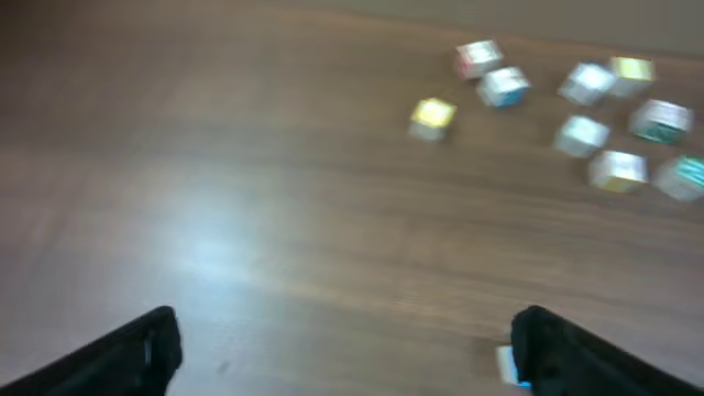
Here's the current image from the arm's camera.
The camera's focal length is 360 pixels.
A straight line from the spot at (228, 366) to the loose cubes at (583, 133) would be 16.8 inches long.
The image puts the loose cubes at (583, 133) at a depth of 14.8 inches.
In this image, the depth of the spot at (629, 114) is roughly 16.5 inches.
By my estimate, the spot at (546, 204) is 14.9 inches from the camera.
